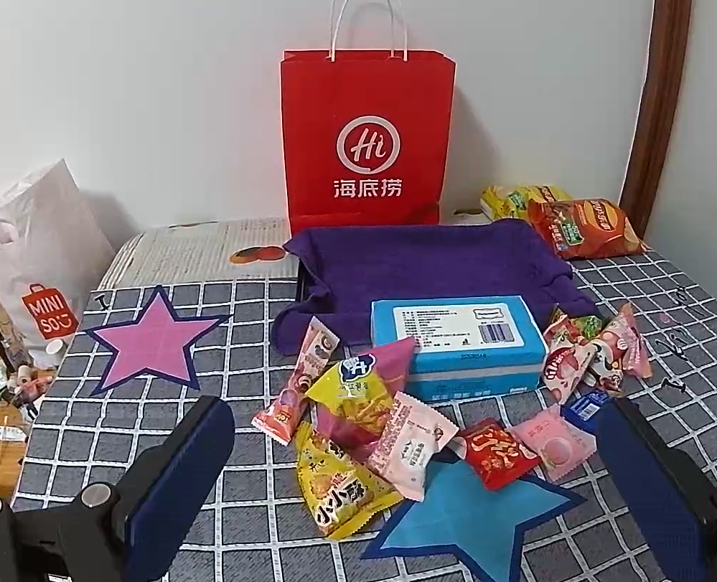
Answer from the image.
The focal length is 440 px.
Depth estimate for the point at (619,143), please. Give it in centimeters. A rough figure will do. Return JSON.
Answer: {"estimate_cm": 74}
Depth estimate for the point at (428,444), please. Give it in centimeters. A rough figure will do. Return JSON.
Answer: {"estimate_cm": 31}
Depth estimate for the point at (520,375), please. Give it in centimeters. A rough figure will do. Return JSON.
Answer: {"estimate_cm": 39}
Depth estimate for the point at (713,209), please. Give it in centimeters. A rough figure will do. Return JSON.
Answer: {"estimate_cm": 60}
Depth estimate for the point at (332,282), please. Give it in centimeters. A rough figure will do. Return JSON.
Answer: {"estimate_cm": 56}
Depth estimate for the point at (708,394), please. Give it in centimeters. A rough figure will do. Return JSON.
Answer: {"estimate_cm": 36}
